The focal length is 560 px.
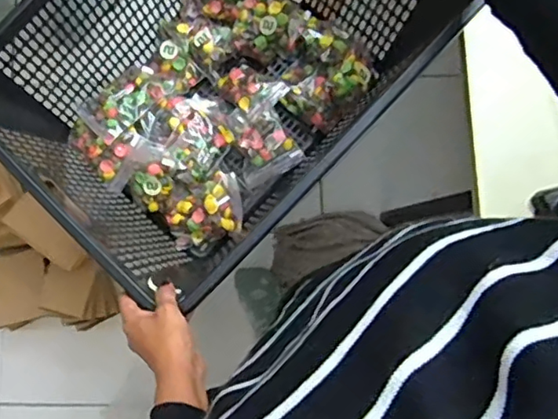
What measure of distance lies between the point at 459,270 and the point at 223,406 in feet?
0.511

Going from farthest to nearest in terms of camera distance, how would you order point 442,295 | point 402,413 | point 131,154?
point 131,154 > point 442,295 > point 402,413

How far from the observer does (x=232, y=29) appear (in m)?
0.921

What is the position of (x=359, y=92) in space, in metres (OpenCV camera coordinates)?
(0.113, -0.178, 0.873)

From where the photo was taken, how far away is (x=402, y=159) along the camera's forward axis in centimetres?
133.6

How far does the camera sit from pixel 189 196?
87.9 centimetres

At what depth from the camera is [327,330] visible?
1.031 ft

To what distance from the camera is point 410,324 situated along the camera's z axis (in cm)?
29.0

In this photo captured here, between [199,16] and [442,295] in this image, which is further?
[199,16]

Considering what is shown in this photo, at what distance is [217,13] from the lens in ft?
2.970

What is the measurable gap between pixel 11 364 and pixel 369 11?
1.072 metres

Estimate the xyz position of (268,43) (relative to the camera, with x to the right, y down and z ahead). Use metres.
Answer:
(-0.019, -0.273, 0.915)

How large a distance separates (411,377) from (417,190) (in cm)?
114.3

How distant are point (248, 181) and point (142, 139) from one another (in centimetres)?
18.0

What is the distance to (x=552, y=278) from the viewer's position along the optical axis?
0.280 m

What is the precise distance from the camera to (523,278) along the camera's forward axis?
28.4 centimetres

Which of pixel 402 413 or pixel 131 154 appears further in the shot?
pixel 131 154

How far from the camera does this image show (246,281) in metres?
1.372

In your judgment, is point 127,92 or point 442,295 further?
point 127,92

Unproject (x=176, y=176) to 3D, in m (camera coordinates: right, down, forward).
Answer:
(-0.162, -0.053, 0.862)

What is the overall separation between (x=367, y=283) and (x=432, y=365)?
5.9 centimetres

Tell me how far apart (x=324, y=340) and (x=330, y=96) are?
621 millimetres

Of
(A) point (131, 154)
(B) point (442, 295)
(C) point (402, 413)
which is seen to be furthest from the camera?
(A) point (131, 154)
